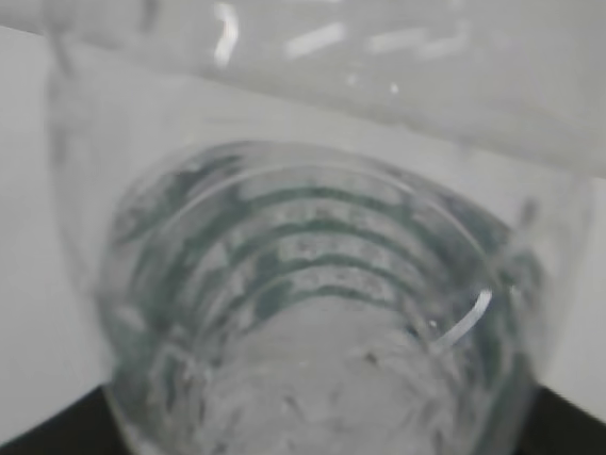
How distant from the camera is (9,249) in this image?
11.92 inches

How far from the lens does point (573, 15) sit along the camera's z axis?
0.348 metres

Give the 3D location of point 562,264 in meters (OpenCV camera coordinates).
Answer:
(0.154, 0.022, 0.308)

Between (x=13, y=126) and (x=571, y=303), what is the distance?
0.410 m

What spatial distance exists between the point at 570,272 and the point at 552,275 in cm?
1.3

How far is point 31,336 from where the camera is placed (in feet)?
0.842

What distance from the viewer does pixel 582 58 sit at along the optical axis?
0.360 metres

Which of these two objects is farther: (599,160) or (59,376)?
(599,160)

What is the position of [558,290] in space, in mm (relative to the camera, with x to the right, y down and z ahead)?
(143, 35, 292)

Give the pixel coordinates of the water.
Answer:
(327,397)

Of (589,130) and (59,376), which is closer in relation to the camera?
(59,376)

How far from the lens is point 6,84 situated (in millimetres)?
469

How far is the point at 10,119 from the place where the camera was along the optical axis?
420 mm

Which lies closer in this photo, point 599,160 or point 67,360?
point 67,360

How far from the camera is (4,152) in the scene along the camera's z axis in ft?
1.253

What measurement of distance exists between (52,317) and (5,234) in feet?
0.258

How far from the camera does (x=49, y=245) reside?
0.307 m

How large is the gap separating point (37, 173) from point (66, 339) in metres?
0.157
